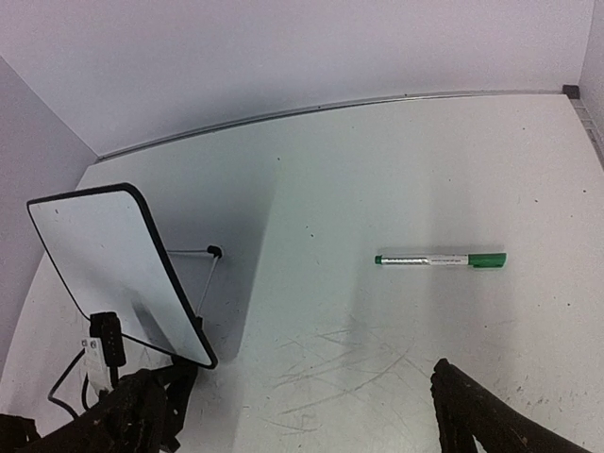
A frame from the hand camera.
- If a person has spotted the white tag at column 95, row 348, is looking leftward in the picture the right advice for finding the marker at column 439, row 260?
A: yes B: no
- B
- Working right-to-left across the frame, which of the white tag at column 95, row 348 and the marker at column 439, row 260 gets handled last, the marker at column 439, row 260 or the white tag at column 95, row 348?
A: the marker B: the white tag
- B
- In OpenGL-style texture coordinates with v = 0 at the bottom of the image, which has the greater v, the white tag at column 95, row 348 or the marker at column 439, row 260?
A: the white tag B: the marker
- B
